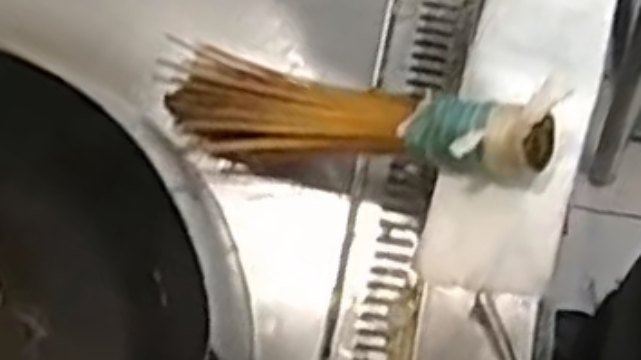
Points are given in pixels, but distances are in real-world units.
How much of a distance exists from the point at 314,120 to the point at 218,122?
0.080m

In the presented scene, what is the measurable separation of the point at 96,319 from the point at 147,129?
0.502 ft

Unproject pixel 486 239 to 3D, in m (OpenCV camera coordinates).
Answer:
(0.111, 0.040, 0.684)

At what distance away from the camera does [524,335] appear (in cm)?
66.8

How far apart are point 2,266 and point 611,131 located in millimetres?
1006

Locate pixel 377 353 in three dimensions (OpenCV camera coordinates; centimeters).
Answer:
(4.3, 12.8, 76.0)

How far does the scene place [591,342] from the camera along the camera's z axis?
133.3cm

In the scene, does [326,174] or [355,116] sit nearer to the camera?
[355,116]

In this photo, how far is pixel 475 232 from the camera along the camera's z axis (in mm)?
687

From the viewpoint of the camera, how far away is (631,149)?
1.382 metres

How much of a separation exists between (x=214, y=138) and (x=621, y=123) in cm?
84.9

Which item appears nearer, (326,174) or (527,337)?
(527,337)

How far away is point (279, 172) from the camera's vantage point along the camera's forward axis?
2.676ft

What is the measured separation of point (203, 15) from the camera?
107.8 centimetres

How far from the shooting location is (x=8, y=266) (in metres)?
0.713

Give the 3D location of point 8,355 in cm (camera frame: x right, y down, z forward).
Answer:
(-19.8, 11.3, 70.7)

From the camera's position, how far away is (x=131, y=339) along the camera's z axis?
66.0cm

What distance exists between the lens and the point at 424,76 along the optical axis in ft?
2.710

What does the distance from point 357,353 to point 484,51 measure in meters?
0.241

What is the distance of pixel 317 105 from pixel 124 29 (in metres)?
0.393
